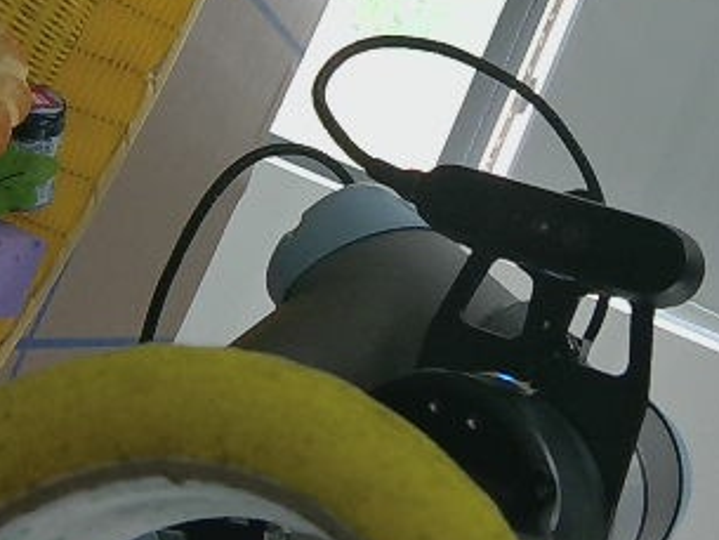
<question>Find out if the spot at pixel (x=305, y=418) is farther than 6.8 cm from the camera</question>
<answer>Yes</answer>
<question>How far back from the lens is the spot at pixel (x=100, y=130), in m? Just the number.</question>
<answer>0.848</answer>
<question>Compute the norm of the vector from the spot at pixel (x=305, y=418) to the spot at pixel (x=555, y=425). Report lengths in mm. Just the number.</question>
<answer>166</answer>
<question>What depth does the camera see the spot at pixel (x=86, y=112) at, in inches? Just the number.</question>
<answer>33.3</answer>
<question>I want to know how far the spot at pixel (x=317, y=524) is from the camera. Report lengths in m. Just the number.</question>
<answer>0.149</answer>
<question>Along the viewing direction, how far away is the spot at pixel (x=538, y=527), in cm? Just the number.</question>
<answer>27.7</answer>
